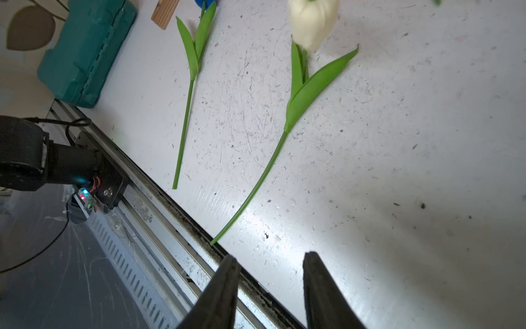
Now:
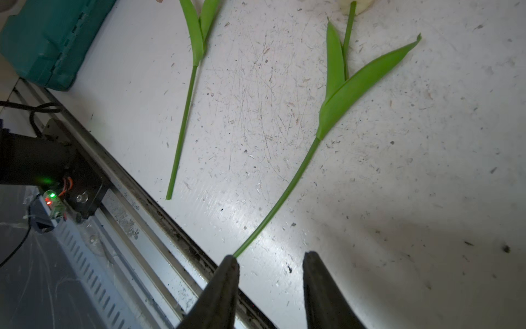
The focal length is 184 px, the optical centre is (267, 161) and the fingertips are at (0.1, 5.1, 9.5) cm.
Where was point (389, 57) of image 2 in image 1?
[337, 63]
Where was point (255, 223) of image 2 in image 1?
[240, 202]
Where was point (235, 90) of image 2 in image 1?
[223, 97]
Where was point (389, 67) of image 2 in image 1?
[338, 71]
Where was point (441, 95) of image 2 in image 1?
[377, 90]
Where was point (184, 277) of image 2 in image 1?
[188, 249]
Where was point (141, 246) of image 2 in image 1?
[154, 228]
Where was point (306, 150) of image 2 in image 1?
[277, 142]
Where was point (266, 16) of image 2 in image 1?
[246, 36]
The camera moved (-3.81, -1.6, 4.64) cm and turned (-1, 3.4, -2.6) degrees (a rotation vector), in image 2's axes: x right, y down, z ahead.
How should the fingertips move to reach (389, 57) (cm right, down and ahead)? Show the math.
In image 1: (337, 63)
Lens distortion: small
Corrected for the turn = (337, 63) rotated by (1, -3.4, 2.6) degrees = (330, 64)
Parallax in x = 330 - 389 = -59 px
Pixels from centre = 330 - 267 = 63 px
Depth = (focal length * move right - pixels from centre * move ahead) / parallax = (184 * (-3.81) - 63 * 4.64) / (-59) = (-701.04 - 292.32) / (-59) = -993.36 / (-59) = 16.8 cm
Right of the camera ≈ 11.2 cm
Down from the camera ≈ -8.8 cm
Offset = (right, down, depth) - fingertips = (11.2, -8.8, 16.8) - (0.1, 5.1, 9.5) = (11.1, -13.9, 7.3) cm
Would the fingertips close on that exact spot? no
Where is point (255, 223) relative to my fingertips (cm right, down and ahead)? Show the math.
In image 1: (240, 202)
Lens distortion: small
Corrected for the turn = (240, 202) rotated by (1, -3.4, 2.6) degrees = (227, 198)
Parallax in x = 227 - 255 = -28 px
Pixels from centre = 227 - 267 = -40 px
Depth = (focal length * move right - pixels from centre * move ahead) / parallax = (184 * (-3.81) - (-40) * 4.64) / (-28) = (-701.04 - (-185.6)) / (-28) = -515.44 / (-28) = 18.4 cm
Right of the camera ≈ -1.1 cm
Down from the camera ≈ 5.8 cm
Offset = (right, down, depth) - fingertips = (-1.1, 5.8, 18.4) - (0.1, 5.1, 9.5) = (-1.2, 0.7, 8.9) cm
Would the fingertips close on that exact spot? no
